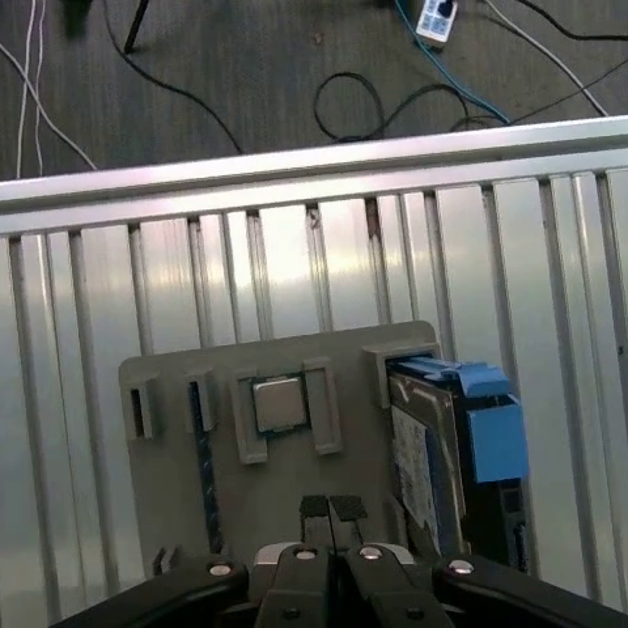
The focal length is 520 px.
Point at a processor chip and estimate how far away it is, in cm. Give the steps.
Pixel: (279, 404)
Edge pixels: (276, 378), (283, 430)
Size in pixels = √((283 − 276)² + (430 − 378)²) = 52 px
Physical size ≈ 3.3 cm
Depth = focal length × physical size ÷ size in pixels = 520 × 3.3 ÷ 52 = 33.0 cm
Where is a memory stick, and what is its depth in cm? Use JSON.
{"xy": [204, 458], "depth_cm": 31.9}
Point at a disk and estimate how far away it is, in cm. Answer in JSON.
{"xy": [423, 458], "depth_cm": 24.1}
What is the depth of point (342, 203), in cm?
35.0
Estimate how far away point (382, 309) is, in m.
0.352
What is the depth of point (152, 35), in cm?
120.7
